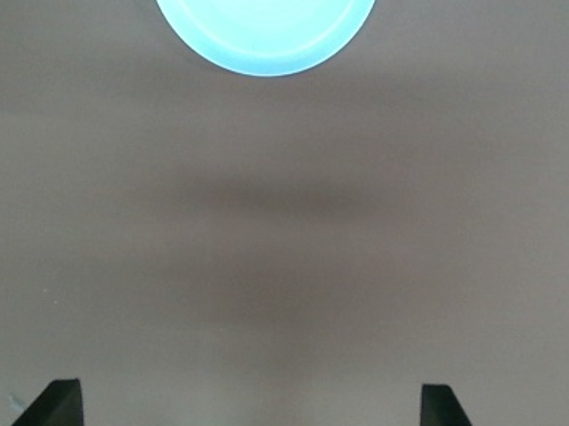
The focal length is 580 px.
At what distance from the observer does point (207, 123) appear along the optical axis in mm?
509

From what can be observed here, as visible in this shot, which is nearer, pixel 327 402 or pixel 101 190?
pixel 101 190

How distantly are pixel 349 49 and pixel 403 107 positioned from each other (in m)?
0.071

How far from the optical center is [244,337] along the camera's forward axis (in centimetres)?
59.4

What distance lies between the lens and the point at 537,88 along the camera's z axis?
19.70 inches

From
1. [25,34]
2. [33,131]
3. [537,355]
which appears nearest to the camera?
[25,34]

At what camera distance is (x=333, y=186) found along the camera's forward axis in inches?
20.98

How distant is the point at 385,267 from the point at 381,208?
63 millimetres

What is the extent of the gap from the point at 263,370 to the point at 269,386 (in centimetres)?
2.2

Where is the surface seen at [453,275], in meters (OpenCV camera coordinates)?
(0.168, 0.062, 0.570)

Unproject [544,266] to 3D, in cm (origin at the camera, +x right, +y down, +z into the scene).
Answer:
(25.9, 5.3, 56.8)

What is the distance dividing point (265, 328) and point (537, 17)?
385 mm

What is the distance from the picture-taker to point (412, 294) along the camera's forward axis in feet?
1.896

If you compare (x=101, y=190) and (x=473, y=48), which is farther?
(x=101, y=190)

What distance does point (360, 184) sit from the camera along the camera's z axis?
0.533 m

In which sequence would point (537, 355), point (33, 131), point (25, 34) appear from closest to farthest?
point (25, 34) < point (33, 131) < point (537, 355)

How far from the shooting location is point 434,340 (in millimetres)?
599

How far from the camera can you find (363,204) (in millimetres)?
540

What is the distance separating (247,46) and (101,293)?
0.918ft

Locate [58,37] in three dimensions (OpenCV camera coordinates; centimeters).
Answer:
(-18.9, -14.7, 47.9)

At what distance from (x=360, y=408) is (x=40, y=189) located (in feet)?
1.308

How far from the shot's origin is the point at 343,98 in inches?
19.77
